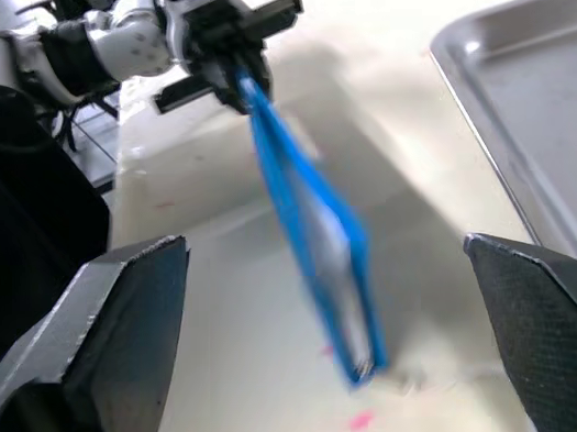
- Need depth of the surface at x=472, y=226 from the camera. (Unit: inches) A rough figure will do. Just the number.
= 9
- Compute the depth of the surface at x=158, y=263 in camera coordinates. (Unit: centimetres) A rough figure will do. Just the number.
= 8
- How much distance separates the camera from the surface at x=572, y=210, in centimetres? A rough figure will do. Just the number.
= 22
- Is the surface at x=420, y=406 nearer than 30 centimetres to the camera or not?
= yes
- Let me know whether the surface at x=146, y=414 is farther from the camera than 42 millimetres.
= yes
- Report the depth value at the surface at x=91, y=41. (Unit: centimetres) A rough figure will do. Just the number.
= 36
